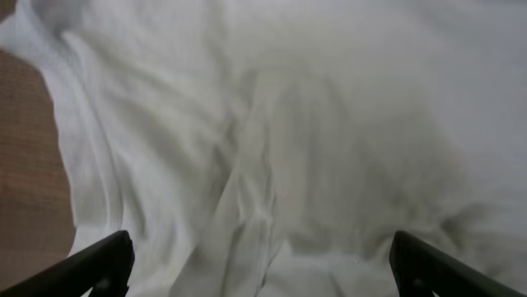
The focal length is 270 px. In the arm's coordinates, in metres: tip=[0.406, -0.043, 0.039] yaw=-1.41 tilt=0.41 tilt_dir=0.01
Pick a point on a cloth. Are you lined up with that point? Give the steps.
Cloth: pixel (286, 128)
Spot straight below the gripper: (256, 207)
Gap right in the image ≈ 0.015 m
Gap up in the image ≈ 0.042 m
Image right, in the arm's axes = (cos(yaw), sin(yaw)) = (cos(-1.41), sin(-1.41)) = (0.160, -0.987)
Image up, in the arm's axes = (-sin(yaw), cos(yaw)) = (0.987, 0.160)
Move = gap right × image right + gap up × image up = 0.015 × (0.160, -0.987) + 0.042 × (0.987, 0.160) = (0.044, -0.008) m
New position = tip + move = (0.406, -0.043) + (0.044, -0.008) = (0.450, -0.051) m
Distance to move = √(0.044² + (-0.008)²) = 0.045 m
Lined up (within 0.02 m)? 0.045 ≥ 0.02, so no
